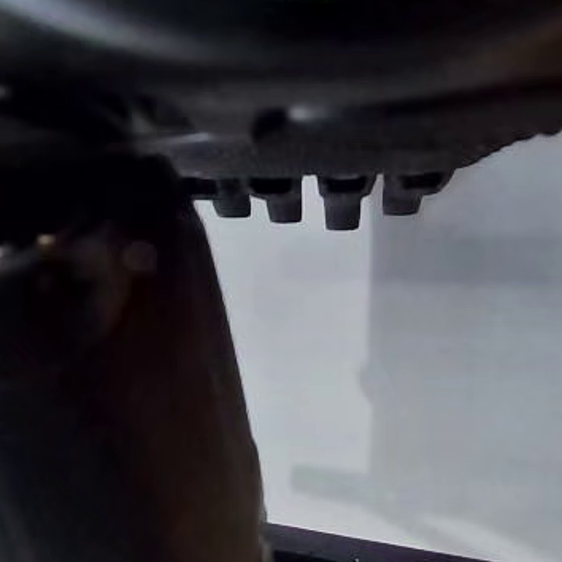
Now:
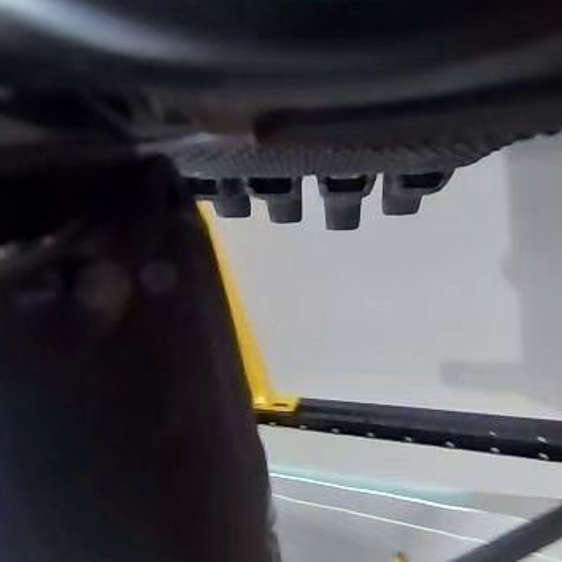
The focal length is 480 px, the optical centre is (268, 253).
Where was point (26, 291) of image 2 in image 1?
on the gripper
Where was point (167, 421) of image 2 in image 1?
on the gripper
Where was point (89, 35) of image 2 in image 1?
moved
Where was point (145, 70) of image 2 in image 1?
on the gripper
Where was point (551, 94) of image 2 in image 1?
on the gripper
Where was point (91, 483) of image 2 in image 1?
on the gripper
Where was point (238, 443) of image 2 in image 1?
on the gripper
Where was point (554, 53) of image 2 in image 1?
on the gripper
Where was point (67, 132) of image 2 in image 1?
on the gripper
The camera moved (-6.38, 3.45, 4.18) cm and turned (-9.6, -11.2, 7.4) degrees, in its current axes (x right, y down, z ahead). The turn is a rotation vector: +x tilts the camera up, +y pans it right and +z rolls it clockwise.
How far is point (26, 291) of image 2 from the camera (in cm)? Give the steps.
Match in image 1: it moves with the camera, so can't triangulate
Estimated depth ≈ 4.3 cm
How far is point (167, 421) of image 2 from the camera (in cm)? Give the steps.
Match in image 1: it moves with the camera, so can't triangulate
Estimated depth ≈ 5.2 cm
